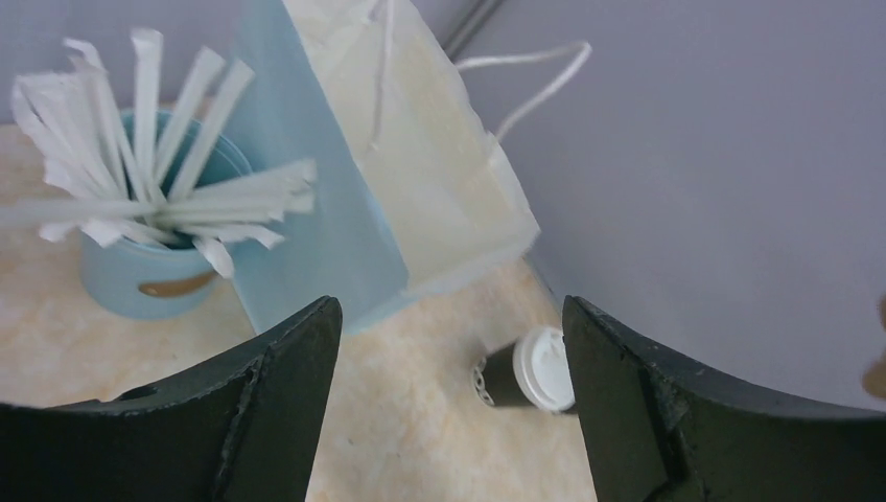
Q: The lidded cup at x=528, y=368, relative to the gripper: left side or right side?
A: Right.
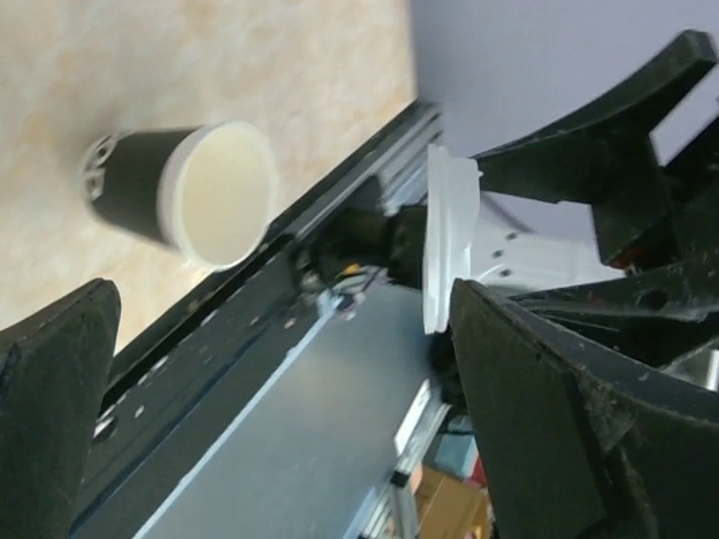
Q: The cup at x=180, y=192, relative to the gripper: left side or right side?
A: Left.
